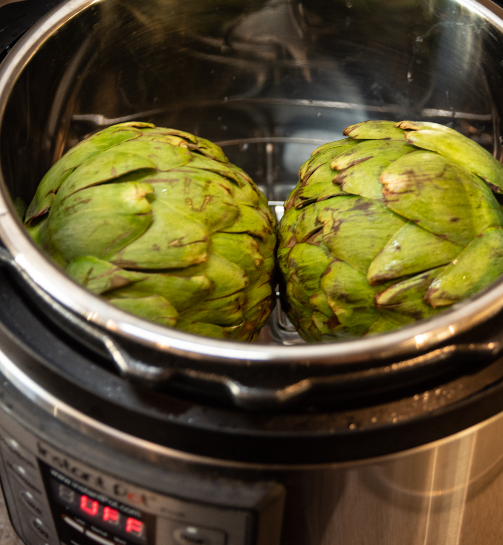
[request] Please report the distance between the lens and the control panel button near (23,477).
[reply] 0.31 m or so.
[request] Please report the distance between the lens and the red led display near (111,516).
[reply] 0.29 m or so.
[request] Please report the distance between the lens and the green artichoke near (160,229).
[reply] 0.33 m or so.
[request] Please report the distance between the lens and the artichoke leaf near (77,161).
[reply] 0.36 m or so.
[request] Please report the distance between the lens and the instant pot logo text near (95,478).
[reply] 0.28 m or so.
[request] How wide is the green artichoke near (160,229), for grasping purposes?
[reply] The green artichoke near (160,229): about 0.11 m.
